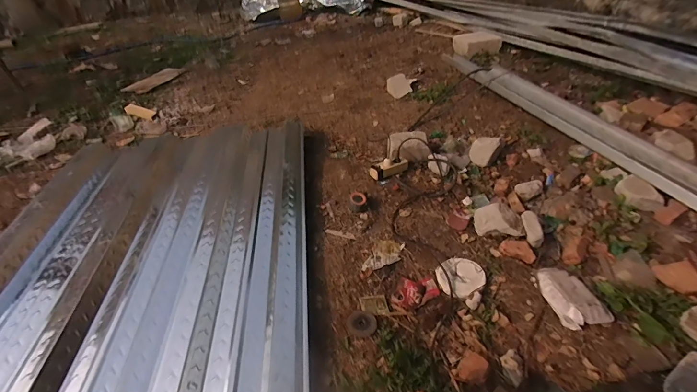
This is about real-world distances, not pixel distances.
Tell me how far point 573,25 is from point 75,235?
245.1 centimetres

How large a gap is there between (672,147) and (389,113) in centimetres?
107.6

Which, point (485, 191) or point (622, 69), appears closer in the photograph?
point (485, 191)

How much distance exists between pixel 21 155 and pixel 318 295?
1.790 meters

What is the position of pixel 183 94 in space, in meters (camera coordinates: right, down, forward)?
(-1.083, -0.670, 2.263)

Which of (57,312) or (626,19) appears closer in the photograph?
(57,312)

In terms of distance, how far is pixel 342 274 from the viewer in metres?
1.012

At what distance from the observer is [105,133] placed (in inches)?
74.10

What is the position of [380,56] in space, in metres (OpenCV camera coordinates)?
(0.224, -0.978, 2.416)

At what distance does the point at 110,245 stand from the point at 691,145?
188.9cm

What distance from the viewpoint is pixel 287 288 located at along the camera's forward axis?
0.926 metres

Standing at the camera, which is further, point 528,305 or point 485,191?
point 485,191

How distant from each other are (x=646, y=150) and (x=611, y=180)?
0.461 feet

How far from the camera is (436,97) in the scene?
1789mm

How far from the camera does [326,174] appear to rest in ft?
4.600

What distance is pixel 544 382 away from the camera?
776 mm

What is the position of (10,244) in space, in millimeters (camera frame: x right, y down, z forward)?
(-1139, 162, 1158)

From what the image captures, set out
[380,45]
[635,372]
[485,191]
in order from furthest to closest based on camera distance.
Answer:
1. [380,45]
2. [485,191]
3. [635,372]

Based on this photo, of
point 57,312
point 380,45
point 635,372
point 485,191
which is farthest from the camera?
point 380,45

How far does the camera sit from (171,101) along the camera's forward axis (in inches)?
86.92

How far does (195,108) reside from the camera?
2.108m

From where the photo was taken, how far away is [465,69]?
1777 mm

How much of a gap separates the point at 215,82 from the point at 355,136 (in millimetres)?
1273
